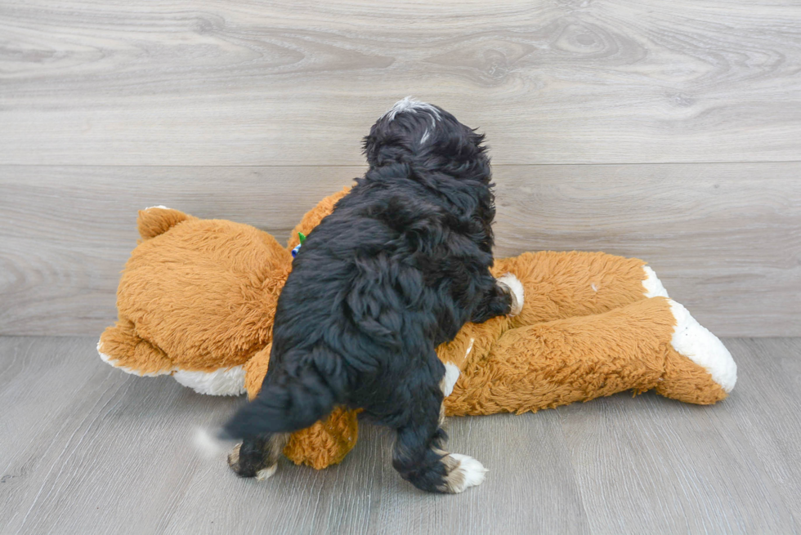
Of the black puppy seen at x=384, y=300 and the stuffed fox toy seen at x=485, y=365, the camera is closer to the black puppy.
Judging from the image, the stuffed fox toy seen at x=485, y=365 is about 60.2 cm long.
Measured in 3D, the distance from the stuffed fox toy seen at x=485, y=365 to the black puppy seen at x=384, y=300 is 18.3 cm.
The width across the black puppy seen at x=384, y=300 works out to 18.6 cm.
The overall length of the black puppy seen at x=384, y=300 works out to 32.9 cm.
The real width of the stuffed fox toy seen at x=485, y=365 is roughly 25.9 cm.
